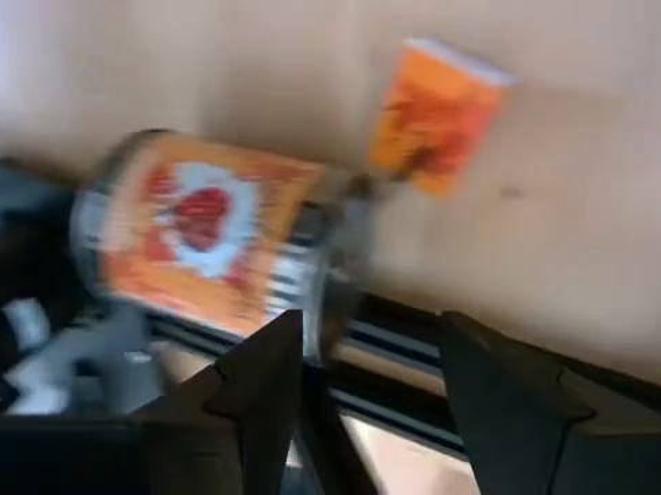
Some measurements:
> If you had to point to where the orange card near (437,112) is, would you point right or left of centre?
right
> Is the gripper's right side, from the camera's view, the side facing the orange label near (208,235)?
no
> Shifting my gaze from the orange card near (437,112) to the orange label near (208,235) in this shot, do my eyes move right or left?
left
